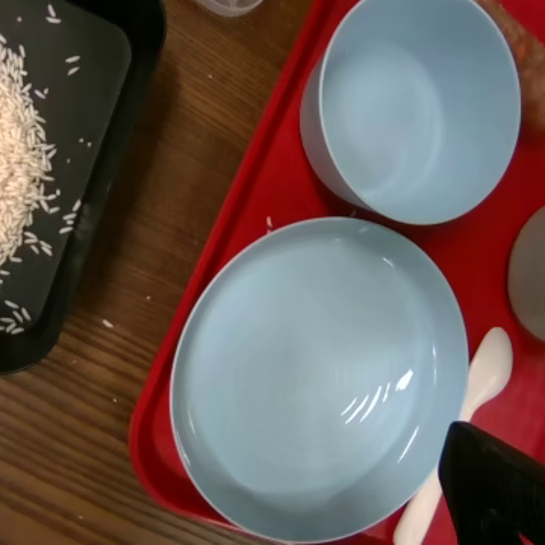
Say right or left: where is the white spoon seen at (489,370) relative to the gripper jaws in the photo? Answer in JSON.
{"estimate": "right"}

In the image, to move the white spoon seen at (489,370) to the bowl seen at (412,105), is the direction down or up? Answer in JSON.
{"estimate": "up"}

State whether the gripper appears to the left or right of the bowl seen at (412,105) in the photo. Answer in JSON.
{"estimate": "left"}

